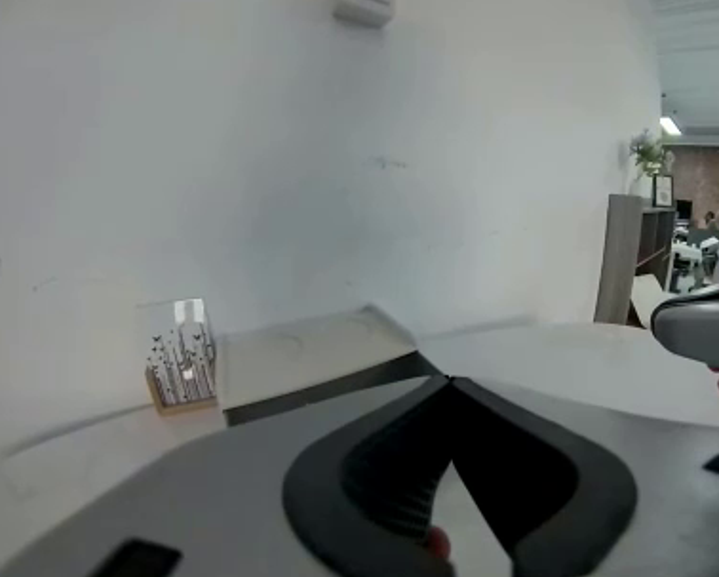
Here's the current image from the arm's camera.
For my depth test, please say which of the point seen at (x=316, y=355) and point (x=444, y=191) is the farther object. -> point (x=444, y=191)
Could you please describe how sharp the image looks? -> Somewhat soft and blurry
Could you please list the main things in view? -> Gripper, clear decorated container, pale box, white table, shelf, plant, picture frame
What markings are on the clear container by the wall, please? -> Dark stems with small butterfly-like shapes
